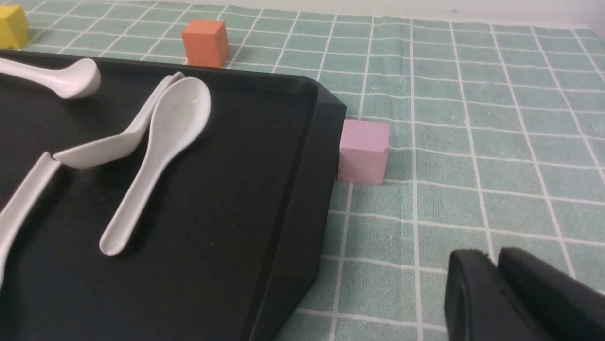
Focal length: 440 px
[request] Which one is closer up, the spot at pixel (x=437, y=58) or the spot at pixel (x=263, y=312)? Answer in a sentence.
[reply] The nearer one is the spot at pixel (x=263, y=312).
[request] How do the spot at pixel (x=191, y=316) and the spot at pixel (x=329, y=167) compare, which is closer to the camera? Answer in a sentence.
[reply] It looks like the spot at pixel (x=191, y=316) is nearer.
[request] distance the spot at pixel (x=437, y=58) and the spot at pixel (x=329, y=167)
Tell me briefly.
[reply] About 23.2 cm.
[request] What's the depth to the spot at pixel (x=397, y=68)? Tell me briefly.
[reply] 44.0 cm, roughly.
